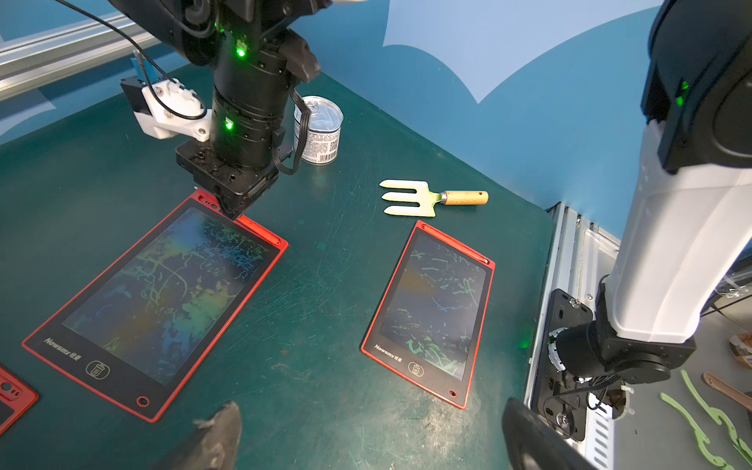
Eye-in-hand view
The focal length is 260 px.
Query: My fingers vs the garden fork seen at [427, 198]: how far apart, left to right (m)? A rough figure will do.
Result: Right by 0.10 m.
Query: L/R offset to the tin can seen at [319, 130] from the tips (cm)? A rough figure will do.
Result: Left by 7 cm.
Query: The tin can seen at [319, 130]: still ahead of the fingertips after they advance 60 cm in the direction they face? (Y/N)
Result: N.
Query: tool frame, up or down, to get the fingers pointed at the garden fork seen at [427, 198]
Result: Down.
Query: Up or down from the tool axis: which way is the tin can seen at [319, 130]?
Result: Up.
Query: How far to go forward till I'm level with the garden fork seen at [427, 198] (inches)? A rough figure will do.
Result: 15 in.
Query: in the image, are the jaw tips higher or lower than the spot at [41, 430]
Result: Higher.
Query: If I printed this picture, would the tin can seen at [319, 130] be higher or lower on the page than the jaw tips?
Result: Higher.
